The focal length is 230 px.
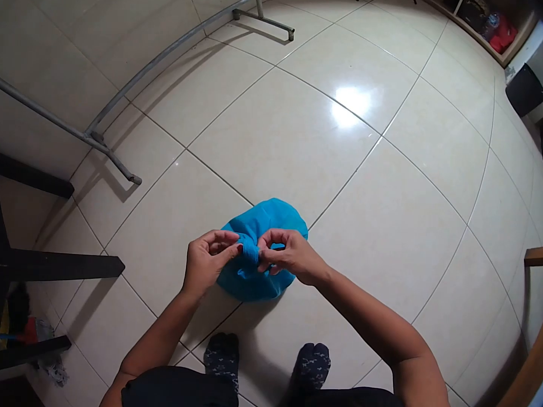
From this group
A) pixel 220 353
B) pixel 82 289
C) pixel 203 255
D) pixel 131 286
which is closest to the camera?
pixel 203 255

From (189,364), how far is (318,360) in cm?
33.2

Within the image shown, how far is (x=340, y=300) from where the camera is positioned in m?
0.312

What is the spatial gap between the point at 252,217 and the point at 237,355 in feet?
1.154

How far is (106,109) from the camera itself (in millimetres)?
462

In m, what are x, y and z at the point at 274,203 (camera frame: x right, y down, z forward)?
(0.006, 0.001, 0.470)

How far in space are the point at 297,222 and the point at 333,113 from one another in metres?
0.357

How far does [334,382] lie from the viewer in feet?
1.487

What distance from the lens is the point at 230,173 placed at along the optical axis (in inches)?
23.40

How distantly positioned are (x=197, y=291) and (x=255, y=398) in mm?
430

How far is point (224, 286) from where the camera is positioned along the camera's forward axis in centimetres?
48.1

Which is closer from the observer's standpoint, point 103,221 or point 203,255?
point 203,255

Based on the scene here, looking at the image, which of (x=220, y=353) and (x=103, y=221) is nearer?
(x=220, y=353)

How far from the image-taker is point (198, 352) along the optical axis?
1.617ft

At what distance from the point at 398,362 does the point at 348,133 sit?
21.89 inches

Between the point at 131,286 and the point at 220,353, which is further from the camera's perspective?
the point at 131,286

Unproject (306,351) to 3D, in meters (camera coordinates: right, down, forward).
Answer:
(0.094, 0.353, 0.473)

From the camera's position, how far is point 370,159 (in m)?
0.591

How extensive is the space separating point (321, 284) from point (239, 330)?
0.300 m

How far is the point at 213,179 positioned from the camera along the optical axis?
59.4cm

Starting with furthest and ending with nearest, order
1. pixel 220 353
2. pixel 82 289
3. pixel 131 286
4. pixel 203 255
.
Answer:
pixel 82 289, pixel 131 286, pixel 220 353, pixel 203 255

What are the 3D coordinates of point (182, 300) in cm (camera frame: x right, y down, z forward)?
(-12.8, 14.3, 30.1)

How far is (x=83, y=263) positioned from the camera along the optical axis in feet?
2.304
